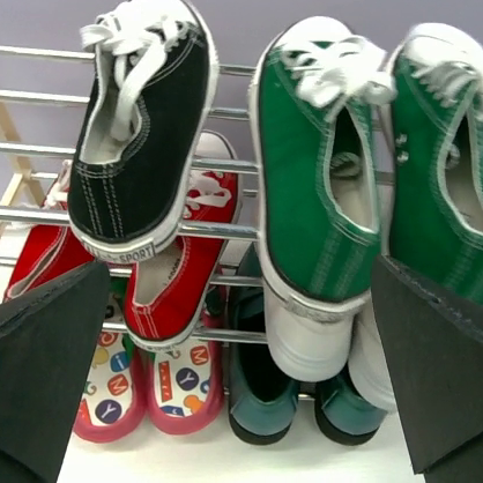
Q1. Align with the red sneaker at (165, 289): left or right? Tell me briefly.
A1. That's left.

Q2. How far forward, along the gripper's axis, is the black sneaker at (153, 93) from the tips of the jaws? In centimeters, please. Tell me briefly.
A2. I'd say 15 centimeters.

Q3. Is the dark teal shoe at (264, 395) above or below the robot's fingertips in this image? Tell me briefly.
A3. The dark teal shoe at (264, 395) appears below the robot's fingertips in the image.

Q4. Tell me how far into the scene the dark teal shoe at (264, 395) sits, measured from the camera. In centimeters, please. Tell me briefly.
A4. Roughly 43 centimeters.

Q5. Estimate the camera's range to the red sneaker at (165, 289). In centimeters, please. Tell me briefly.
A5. I'd estimate 36 centimeters.

